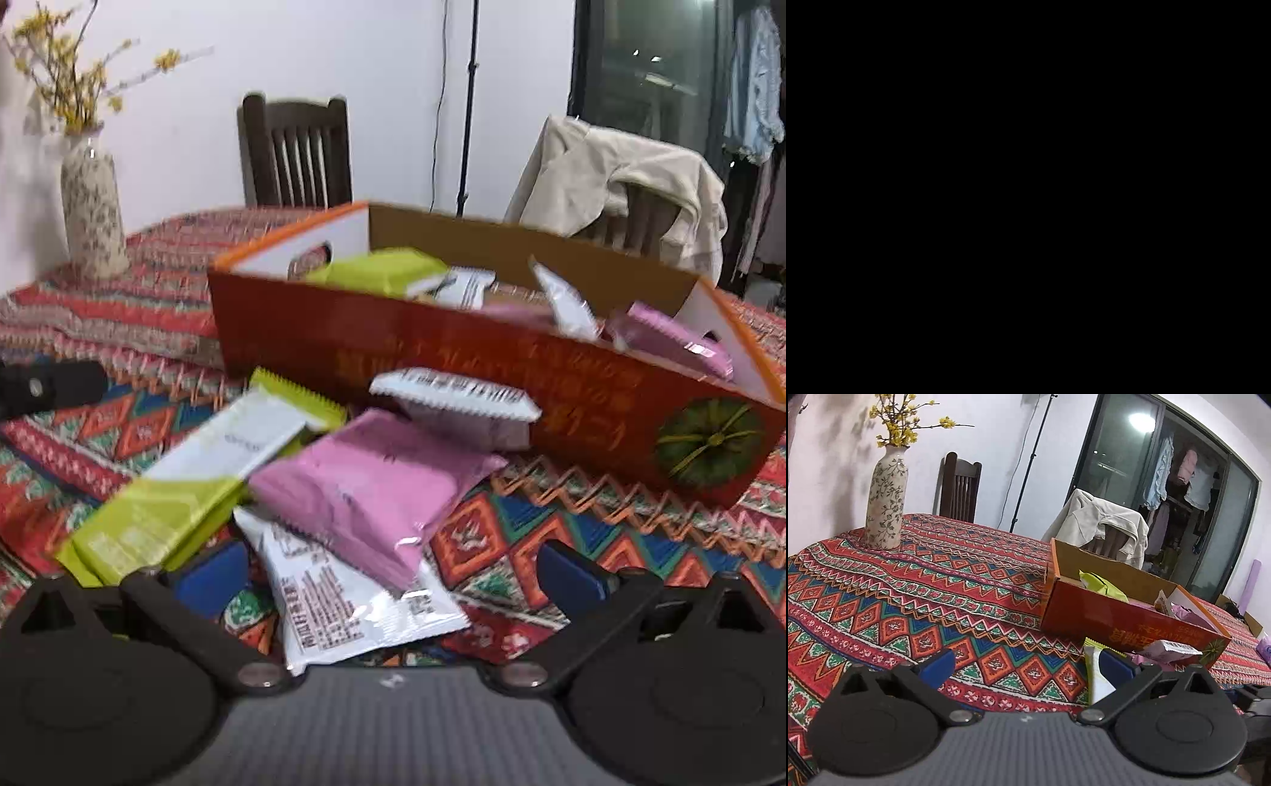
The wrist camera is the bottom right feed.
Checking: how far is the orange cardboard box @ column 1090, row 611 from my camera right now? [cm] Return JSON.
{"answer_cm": 25.4}
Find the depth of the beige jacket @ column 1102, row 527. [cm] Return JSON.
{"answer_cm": 118.9}
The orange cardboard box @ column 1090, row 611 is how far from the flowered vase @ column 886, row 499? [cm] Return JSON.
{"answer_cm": 36.9}
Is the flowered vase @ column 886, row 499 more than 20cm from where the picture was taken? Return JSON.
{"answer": true}
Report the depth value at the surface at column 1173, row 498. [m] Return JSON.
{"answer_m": 2.643}
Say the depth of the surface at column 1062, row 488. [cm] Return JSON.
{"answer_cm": 178.7}
